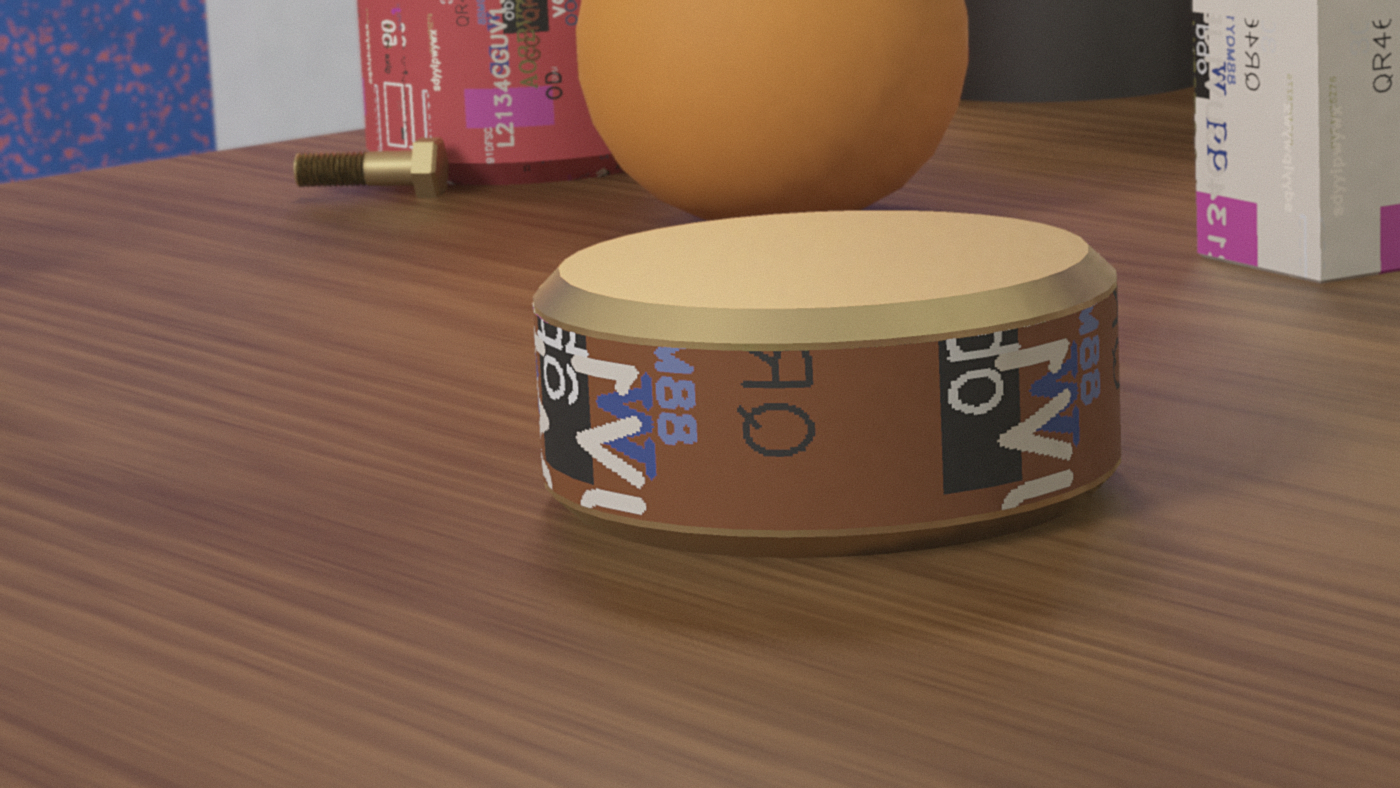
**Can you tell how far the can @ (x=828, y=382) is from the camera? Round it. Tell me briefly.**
51 cm.

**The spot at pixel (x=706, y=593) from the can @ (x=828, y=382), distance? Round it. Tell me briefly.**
I get 3 cm.

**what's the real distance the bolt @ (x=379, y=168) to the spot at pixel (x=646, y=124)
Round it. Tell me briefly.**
That's roughly 11 cm.

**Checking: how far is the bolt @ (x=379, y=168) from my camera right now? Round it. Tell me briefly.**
The camera is 83 cm from the bolt @ (x=379, y=168).

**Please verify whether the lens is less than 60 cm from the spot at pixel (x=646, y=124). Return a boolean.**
false

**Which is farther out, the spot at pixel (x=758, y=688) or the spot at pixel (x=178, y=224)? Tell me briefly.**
The spot at pixel (x=178, y=224).

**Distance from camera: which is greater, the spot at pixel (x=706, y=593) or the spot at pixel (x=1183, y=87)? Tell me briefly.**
The spot at pixel (x=1183, y=87) is more distant.

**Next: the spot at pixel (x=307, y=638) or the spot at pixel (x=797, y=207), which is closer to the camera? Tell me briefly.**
The spot at pixel (x=307, y=638) sits closer.

